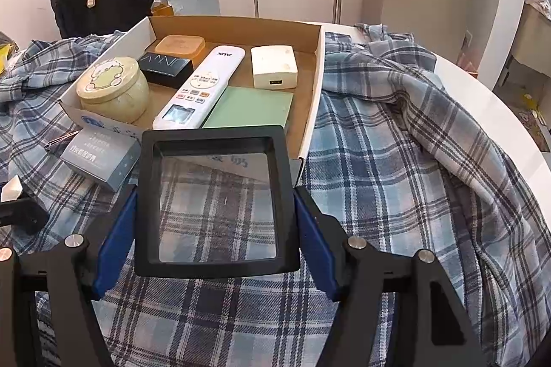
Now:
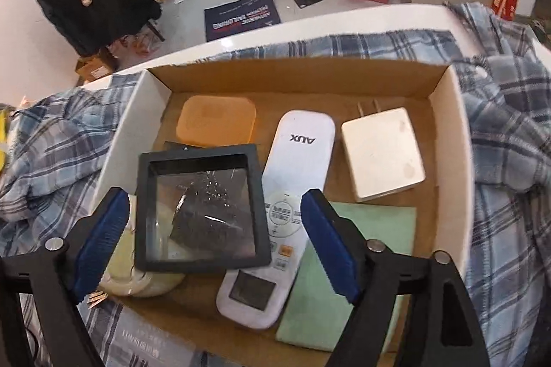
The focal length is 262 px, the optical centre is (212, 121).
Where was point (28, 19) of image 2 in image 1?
[33, 3]
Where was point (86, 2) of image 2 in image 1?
[90, 4]
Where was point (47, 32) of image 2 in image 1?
[45, 21]
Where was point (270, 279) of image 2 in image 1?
[192, 107]
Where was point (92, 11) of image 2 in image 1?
[92, 14]
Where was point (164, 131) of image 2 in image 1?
[144, 54]
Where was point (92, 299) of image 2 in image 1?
[50, 144]
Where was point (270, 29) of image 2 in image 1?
hidden
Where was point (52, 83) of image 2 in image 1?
hidden
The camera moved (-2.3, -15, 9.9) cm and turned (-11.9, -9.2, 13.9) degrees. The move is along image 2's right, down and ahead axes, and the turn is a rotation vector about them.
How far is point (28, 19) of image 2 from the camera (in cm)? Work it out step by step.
Match in image 1: (33, 3)
Lens distortion: too large to triangulate
Depth ≈ 139.1 cm
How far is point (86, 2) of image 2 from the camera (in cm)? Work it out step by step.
Match in image 1: (90, 4)
Lens distortion: too large to triangulate
Depth ≈ 112.2 cm
